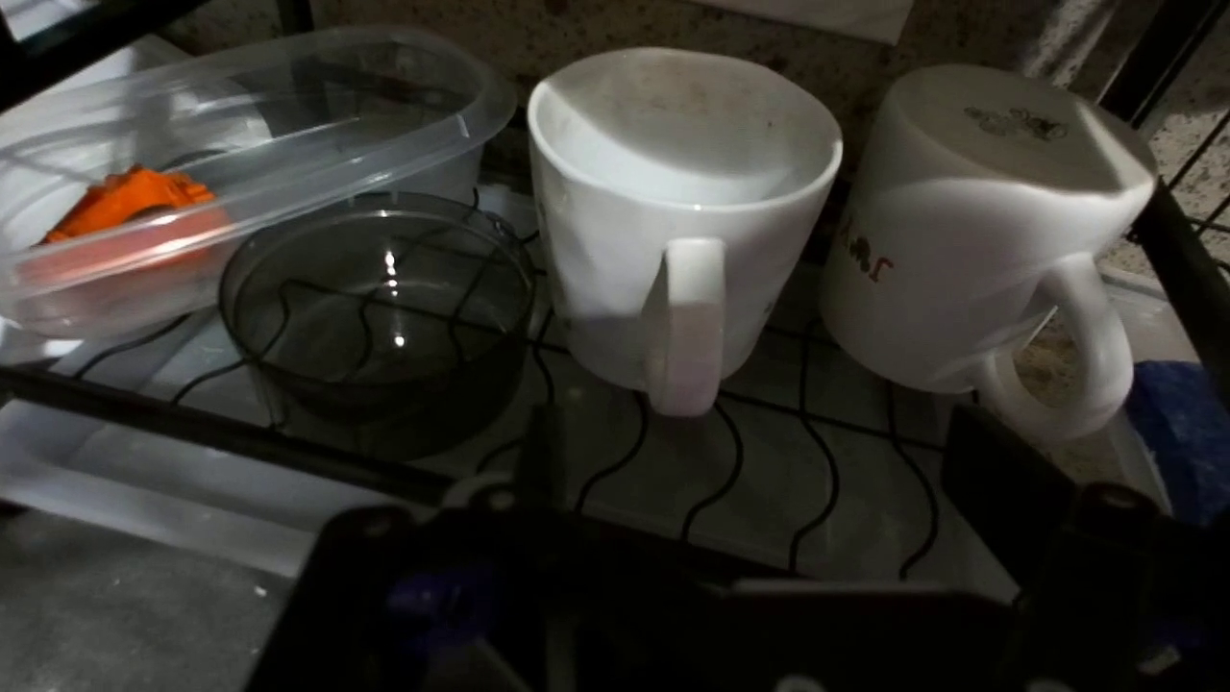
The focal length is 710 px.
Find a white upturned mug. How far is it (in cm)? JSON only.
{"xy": [961, 234], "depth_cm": 24.5}
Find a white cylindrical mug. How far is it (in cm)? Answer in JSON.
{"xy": [616, 284], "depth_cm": 22.4}
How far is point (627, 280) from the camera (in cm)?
22.1
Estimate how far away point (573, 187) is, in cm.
20.9
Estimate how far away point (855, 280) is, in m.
0.288
